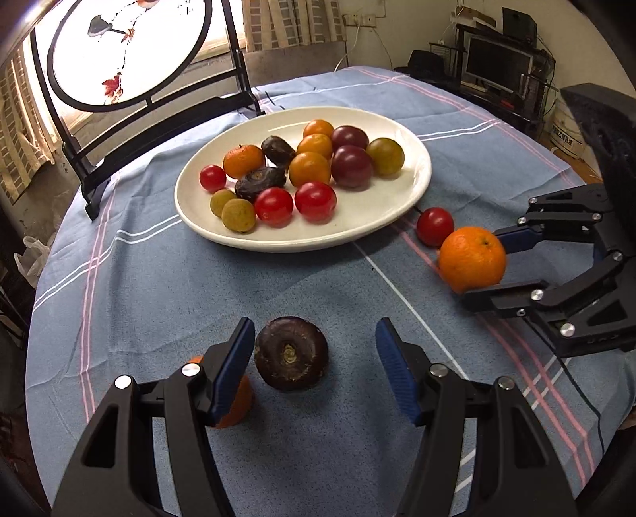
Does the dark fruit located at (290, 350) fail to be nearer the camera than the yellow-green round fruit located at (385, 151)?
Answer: No
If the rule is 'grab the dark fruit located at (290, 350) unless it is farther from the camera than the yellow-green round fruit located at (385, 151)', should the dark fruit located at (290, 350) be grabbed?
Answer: Yes
